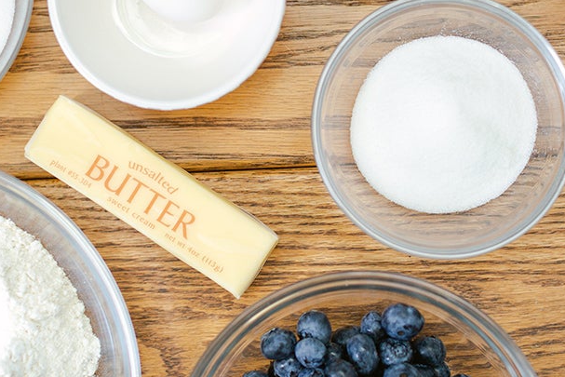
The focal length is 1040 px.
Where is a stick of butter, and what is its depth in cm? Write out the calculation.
Position in the image: (151, 195)
Edge pixels: (41, 123), (262, 265)
Apparent size = sqrt((262 - 41)^2 + (265 - 123)^2) = 263 px
Real size: about 11.9 cm
Depth = focal length * real size / apparent size = 1040 * 11.9 / 263 = 47.1 cm
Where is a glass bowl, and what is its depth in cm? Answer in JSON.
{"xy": [479, 218], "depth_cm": 47.7}
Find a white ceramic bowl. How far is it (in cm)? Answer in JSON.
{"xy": [145, 34], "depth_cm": 47.9}
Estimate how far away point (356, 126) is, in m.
0.472
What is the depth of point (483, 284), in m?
0.483
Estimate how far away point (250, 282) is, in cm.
47.5
